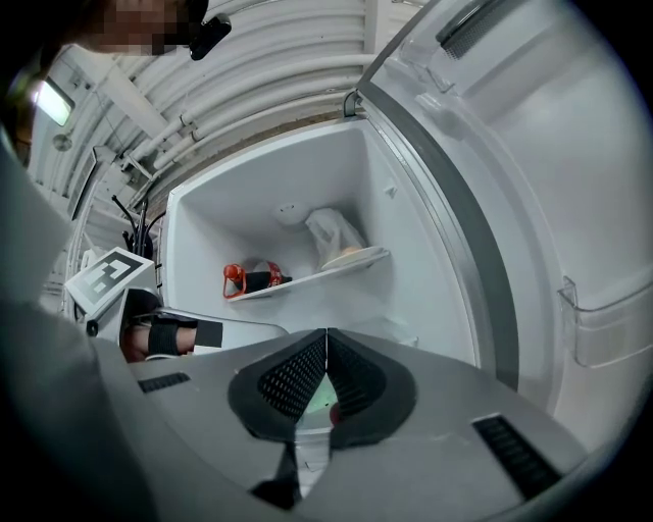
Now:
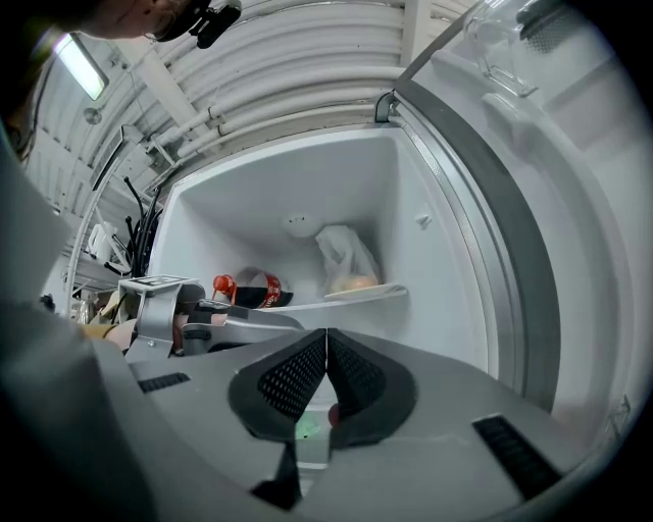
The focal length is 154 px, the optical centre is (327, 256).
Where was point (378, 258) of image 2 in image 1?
[362, 231]
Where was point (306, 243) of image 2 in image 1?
[297, 229]
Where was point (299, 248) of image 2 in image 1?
[291, 235]
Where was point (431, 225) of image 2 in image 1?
[397, 194]
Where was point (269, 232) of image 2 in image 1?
[263, 224]
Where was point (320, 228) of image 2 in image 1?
[308, 214]
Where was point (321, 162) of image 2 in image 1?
[304, 156]
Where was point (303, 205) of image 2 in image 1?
[291, 194]
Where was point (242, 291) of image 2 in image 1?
[249, 277]
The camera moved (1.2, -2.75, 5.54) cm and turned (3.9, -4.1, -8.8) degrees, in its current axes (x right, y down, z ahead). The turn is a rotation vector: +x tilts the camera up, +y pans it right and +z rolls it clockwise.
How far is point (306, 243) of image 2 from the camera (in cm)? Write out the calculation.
Same point in image 1: (297, 229)
Lens distortion: small
With the camera's turn undone = (297, 229) rotated by (-3.9, 4.1, 8.8) degrees = (312, 237)
Parallax in x = 312 - 306 = 6 px, too small to triangulate
Depth by eye ~ 49.4 cm
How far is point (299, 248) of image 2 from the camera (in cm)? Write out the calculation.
Same point in image 1: (291, 235)
Lens distortion: small
With the camera's turn undone = (291, 235) rotated by (-3.9, 4.1, 8.8) degrees = (305, 241)
Parallax in y = 241 - 248 = -7 px, too small to triangulate
Depth by eye ~ 53.6 cm
